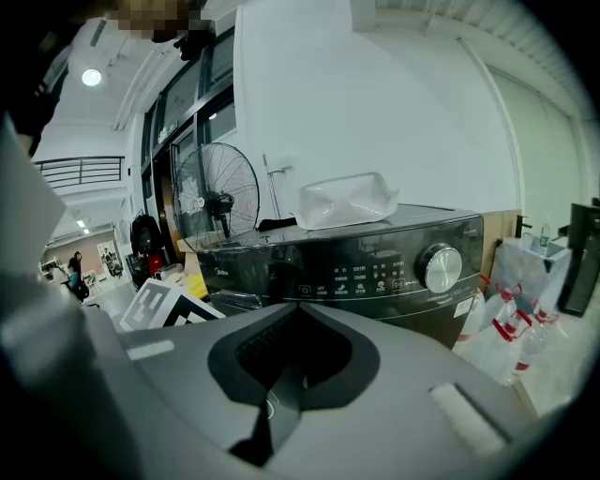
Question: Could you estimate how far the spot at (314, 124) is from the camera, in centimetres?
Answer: Maybe 77.7 centimetres.

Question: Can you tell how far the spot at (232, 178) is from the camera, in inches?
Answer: The camera is 54.7 inches from the spot at (232, 178).

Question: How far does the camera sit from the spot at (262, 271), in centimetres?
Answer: Roughly 22.4 centimetres from the viewpoint.

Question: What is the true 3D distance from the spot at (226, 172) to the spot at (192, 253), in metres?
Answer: Somewhere around 0.943 metres.

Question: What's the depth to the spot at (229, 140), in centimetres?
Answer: Looks like 131.2 centimetres.

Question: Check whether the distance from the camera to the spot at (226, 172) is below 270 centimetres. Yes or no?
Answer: yes

